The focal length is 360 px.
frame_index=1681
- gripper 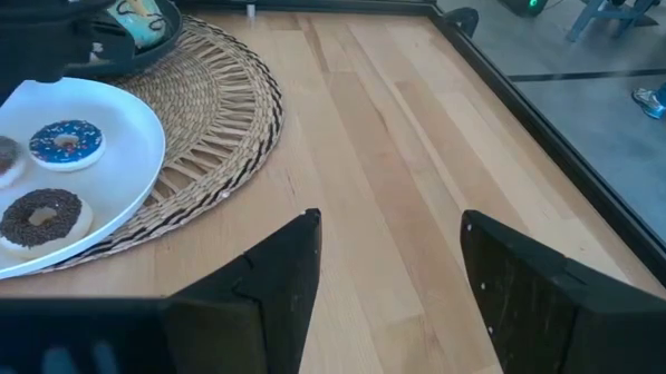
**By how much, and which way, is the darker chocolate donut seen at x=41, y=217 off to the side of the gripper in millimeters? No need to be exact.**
224 mm left

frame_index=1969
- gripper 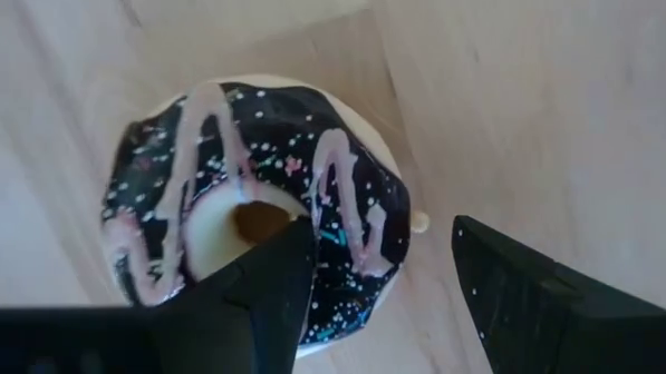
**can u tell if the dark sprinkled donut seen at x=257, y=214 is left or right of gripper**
left

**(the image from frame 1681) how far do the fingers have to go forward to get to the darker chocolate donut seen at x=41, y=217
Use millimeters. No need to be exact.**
~120 mm

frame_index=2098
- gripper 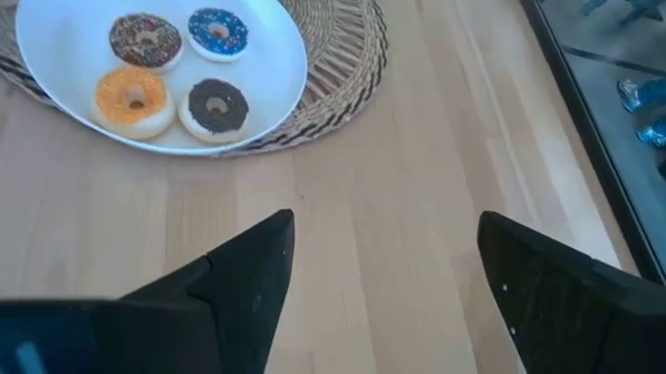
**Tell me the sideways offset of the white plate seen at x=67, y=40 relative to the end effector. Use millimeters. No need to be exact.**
217 mm left

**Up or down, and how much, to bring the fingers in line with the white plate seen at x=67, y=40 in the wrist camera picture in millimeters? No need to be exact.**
54 mm up

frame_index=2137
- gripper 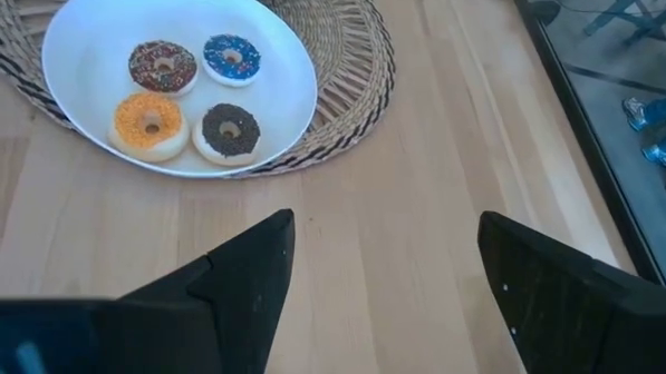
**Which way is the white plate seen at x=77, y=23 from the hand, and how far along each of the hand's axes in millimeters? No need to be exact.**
219 mm left; 66 mm up; 194 mm forward

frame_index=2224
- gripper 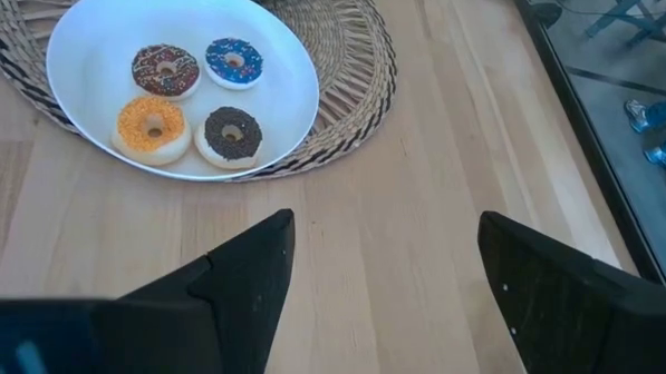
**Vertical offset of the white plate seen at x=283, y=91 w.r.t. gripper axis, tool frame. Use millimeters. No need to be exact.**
9 mm up

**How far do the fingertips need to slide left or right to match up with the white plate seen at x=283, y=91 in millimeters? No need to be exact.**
78 mm left

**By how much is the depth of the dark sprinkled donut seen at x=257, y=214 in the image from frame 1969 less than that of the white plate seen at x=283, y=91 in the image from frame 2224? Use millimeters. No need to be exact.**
234 mm

